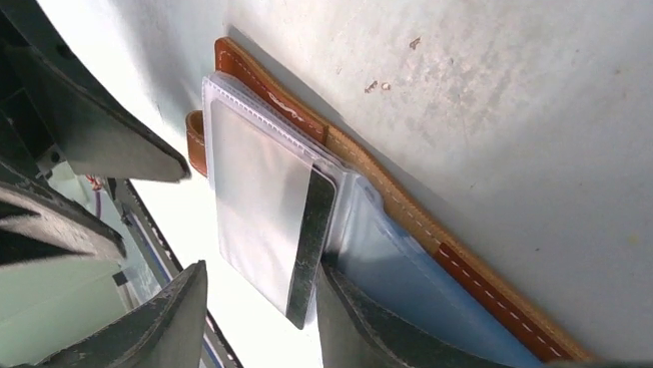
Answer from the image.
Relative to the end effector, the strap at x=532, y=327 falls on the right.
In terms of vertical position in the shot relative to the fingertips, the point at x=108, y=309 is further down.
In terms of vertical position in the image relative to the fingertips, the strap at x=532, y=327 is further down.
